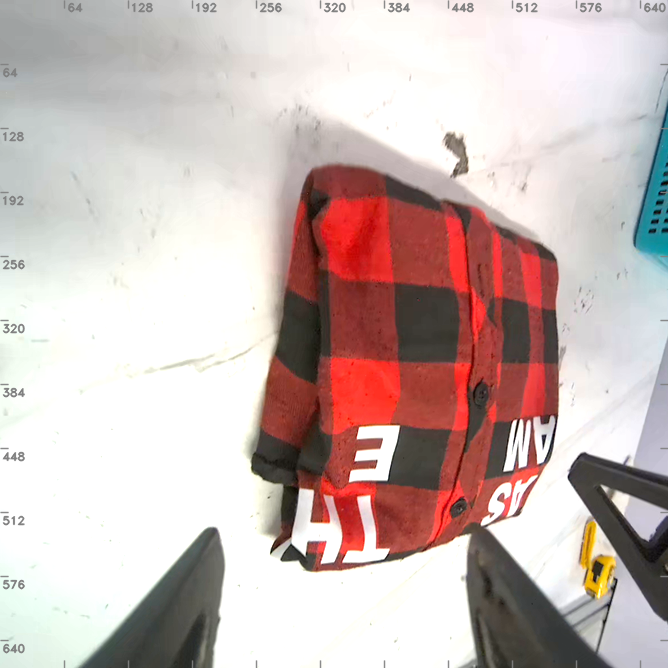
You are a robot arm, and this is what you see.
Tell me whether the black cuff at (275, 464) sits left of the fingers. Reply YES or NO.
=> YES
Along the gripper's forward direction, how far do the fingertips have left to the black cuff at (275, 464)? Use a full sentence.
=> The black cuff at (275, 464) lies ahead of the gripper tips, along the gripper axis, by 3.9 inches.
